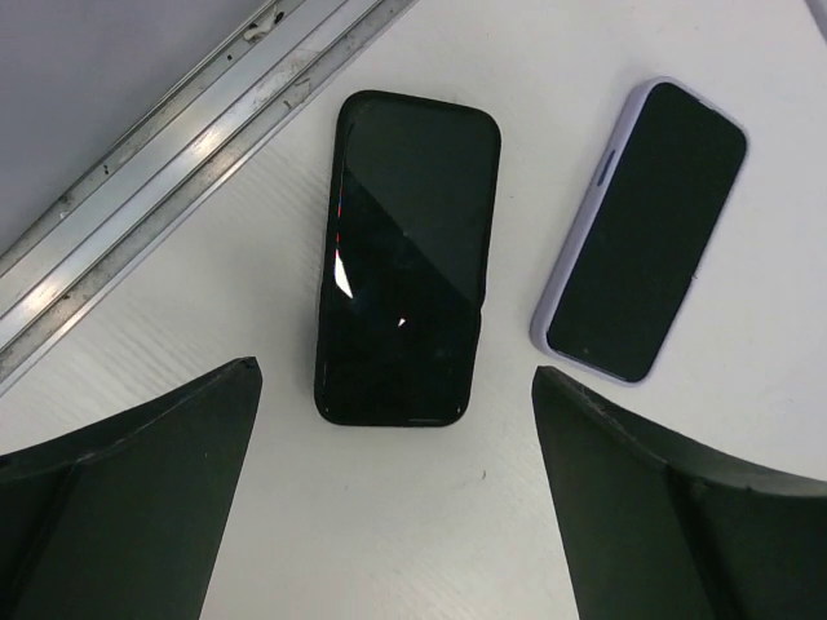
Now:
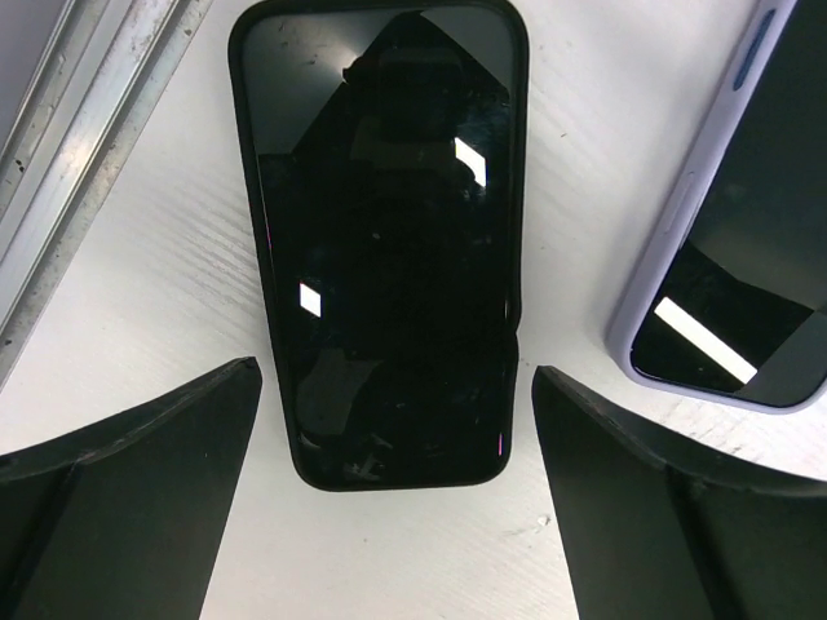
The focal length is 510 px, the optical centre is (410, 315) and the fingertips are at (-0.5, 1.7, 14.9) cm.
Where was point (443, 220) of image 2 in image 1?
[445, 232]
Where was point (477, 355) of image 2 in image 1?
[455, 323]
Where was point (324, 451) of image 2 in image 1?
[340, 390]
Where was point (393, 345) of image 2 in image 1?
[401, 314]
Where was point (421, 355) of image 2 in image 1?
[419, 321]
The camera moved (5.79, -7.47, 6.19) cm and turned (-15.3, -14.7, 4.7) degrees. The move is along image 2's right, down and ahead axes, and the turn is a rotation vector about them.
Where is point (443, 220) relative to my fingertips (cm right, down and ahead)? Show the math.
Match in image 1: (445, 232)
Lens distortion: small
With the camera's turn undone = (445, 232) rotated by (15.3, 14.7, -4.7) degrees = (578, 64)
Disparity in y = 64 - 220 = -156 px
Pixels from centre = 64 - 315 = -251 px
Depth = (focal length * move down - pixels from centre * move ahead) / disparity = (510 * (-7.47) - (-251) * 6.19) / (-156) = (-3809.7 - (-1553.69)) / (-156) = -2256.01 / (-156) = 14.5 cm
Right of the camera = (x - centre x) * depth / focal length = (443 - 410) * 14.5 / 510 = 0.9 cm
Down from the camera = (y - centre y) * depth / focal length = (220 - 315) * 14.5 / 510 = -2.7 cm
Offset = (right, down, depth) - fingertips = (0.9, -2.7, 14.5) - (-0.5, 1.7, 14.9) = (1.4, -4.4, -0.4) cm
Is that point where the fingertips would close? no
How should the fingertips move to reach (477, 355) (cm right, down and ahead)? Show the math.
Match in image 1: (455, 323)
Lens distortion: small
With the camera's turn undone = (455, 323) rotated by (15.3, 14.7, -4.7) degrees = (592, 170)
Disparity in y = 170 - 355 = -185 px
Pixels from centre = 170 - 315 = -145 px
Depth = (focal length * move down - pixels from centre * move ahead) / disparity = (510 * (-7.47) - (-145) * 6.19) / (-185) = (-3809.7 - (-897.55)) / (-185) = -2912.15 / (-185) = 15.7 cm
Right of the camera = (x - centre x) * depth / focal length = (477 - 410) * 15.7 / 510 = 2.1 cm
Down from the camera = (y - centre y) * depth / focal length = (355 - 315) * 15.7 / 510 = 1.2 cm
Offset = (right, down, depth) - fingertips = (2.1, 1.2, 15.7) - (-0.5, 1.7, 14.9) = (2.6, -0.5, 0.8) cm
Is that point where the fingertips would close? maybe
